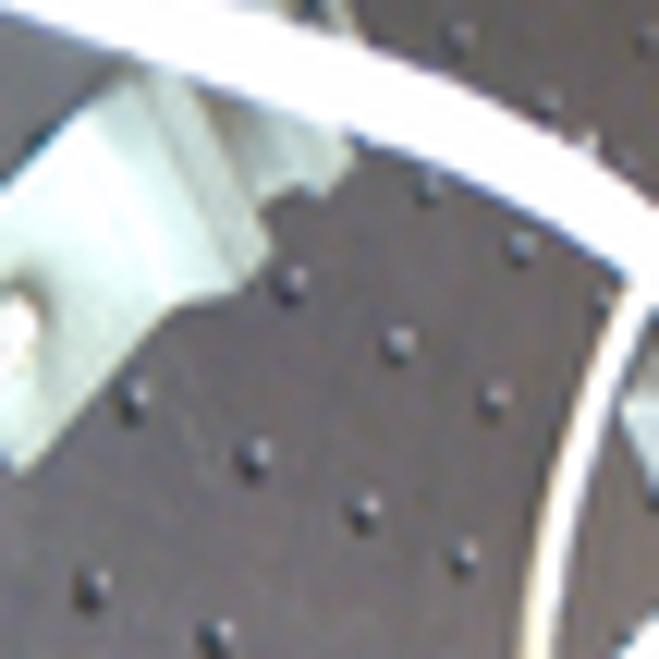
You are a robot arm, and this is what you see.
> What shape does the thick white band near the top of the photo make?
It makes a smooth, curved arc that slopes down towards the right.
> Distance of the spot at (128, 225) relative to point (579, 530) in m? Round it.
Around 0.11 meters.
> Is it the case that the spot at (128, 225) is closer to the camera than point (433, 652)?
Yes.
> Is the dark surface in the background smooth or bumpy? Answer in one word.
Bumpy
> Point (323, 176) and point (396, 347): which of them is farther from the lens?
Point (396, 347).
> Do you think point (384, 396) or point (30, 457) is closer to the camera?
Point (30, 457).
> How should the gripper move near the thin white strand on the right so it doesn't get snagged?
Approach slowly and keep the fingers clear of the strand so it isn't hooked or pulled.
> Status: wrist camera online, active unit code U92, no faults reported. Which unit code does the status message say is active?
Unit code U92
